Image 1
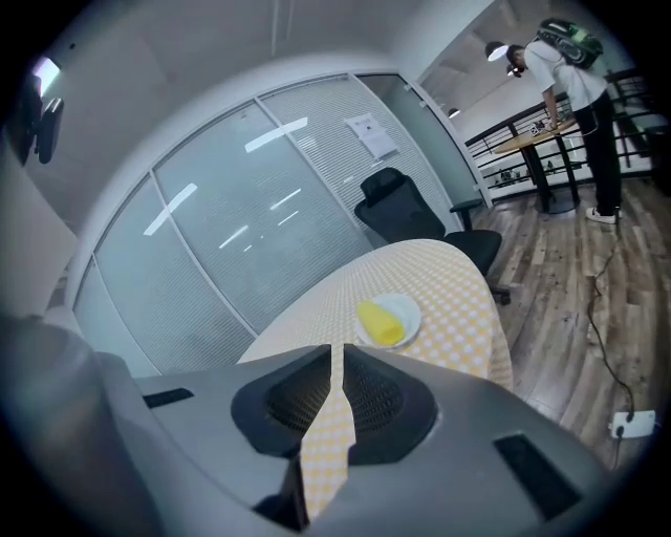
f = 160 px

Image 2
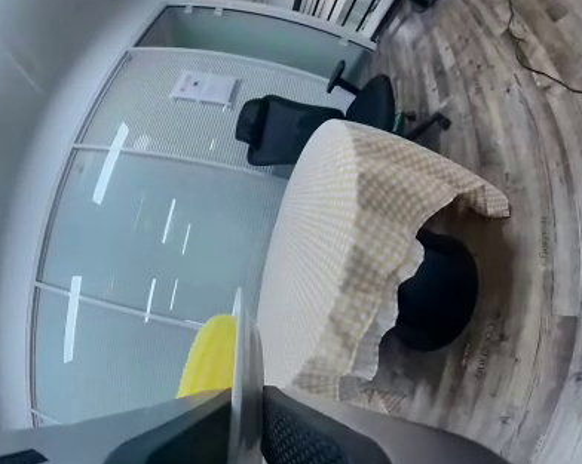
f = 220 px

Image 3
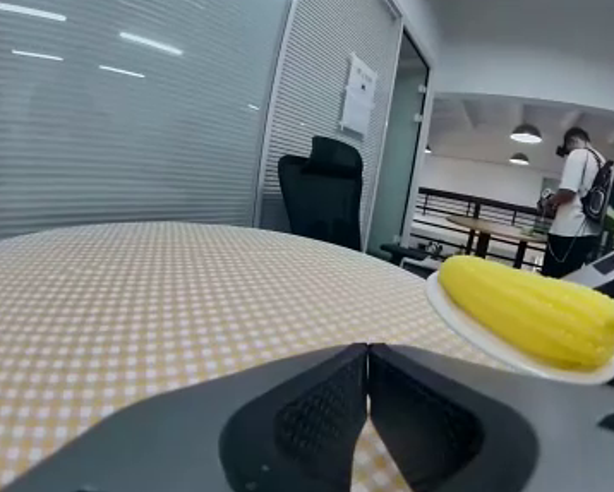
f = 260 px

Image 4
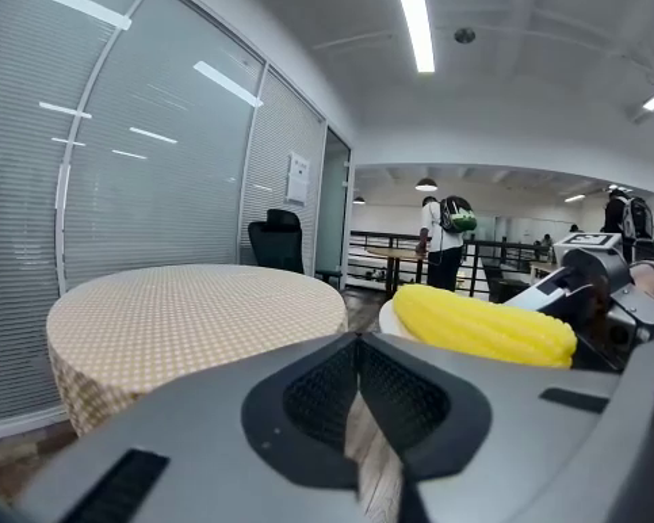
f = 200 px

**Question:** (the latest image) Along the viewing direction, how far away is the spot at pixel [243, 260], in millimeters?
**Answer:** ~1506 mm

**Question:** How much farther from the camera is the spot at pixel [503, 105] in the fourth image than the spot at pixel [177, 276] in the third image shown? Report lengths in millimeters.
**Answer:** 1290 mm

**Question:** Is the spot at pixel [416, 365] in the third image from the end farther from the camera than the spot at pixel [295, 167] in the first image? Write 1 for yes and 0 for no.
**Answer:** 0

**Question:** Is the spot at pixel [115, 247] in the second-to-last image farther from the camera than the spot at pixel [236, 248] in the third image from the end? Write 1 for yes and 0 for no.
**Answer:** 0

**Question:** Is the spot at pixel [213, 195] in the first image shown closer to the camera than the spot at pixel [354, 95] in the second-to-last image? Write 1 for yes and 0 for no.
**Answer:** 1

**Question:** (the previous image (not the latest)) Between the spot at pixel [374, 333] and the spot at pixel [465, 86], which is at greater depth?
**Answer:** the spot at pixel [465, 86]

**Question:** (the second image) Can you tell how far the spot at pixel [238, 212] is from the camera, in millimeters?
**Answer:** ~1418 mm

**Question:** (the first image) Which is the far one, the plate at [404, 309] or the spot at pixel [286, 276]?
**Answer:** the spot at pixel [286, 276]

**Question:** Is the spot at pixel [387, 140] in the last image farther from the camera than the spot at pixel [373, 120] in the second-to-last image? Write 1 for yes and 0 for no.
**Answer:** 1

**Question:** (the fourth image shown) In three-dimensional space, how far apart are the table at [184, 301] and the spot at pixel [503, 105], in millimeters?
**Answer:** ~3813 mm

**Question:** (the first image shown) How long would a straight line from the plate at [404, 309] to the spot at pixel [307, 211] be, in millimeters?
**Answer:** ~957 mm

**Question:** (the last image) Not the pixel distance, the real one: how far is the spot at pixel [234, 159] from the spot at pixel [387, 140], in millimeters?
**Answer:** ~2389 mm

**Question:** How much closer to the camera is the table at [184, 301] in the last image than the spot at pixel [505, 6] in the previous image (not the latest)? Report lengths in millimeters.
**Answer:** 928 mm

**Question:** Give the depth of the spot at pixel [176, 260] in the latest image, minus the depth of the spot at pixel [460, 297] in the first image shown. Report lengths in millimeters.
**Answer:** 845 mm

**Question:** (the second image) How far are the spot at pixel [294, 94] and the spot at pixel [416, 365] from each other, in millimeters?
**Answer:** ~1967 mm

